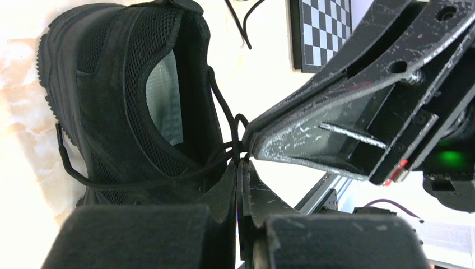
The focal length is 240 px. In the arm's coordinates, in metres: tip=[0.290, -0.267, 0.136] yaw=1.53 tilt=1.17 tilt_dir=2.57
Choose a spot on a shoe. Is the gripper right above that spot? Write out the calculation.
Shoe: at (124, 70)
Going straight down, the gripper lands at: (143, 158)
Gap right in the image ≈ -0.059 m
Gap up in the image ≈ 0.052 m
Image right, in the arm's axes = (cos(yaw), sin(yaw)) = (cos(1.53), sin(1.53)) = (0.041, 0.999)
Image up, in the arm's axes = (-sin(yaw), cos(yaw)) = (-0.999, 0.041)
Move = gap right * image right + gap up * image up = -0.059 * (0.041, 0.999) + 0.052 * (-0.999, 0.041) = (-0.054, -0.057) m
New position = tip + move = (0.290, -0.267) + (-0.054, -0.057) = (0.236, -0.324) m
Distance to move = sqrt((-0.054)^2 + (-0.057)^2) = 0.079 m
Lined up (within 0.02 m)? 0.079 >= 0.02, so no
